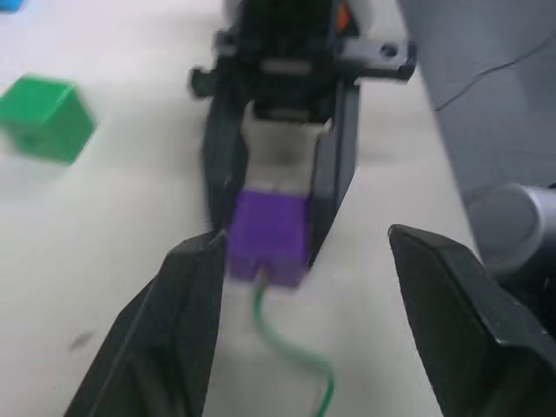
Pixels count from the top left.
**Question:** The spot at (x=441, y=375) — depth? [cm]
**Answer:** Approx. 7 cm.

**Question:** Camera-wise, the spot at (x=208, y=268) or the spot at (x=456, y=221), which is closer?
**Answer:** The spot at (x=208, y=268).

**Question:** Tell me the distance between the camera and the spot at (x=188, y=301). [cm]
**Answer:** Approx. 6 cm.

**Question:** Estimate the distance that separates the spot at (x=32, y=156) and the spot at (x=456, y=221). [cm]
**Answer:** Approx. 22 cm.

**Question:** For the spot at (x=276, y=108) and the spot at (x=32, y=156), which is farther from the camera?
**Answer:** The spot at (x=32, y=156).

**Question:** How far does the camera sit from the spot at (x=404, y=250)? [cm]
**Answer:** Approx. 9 cm.

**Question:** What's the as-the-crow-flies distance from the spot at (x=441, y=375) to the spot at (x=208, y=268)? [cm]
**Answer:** Approx. 5 cm.

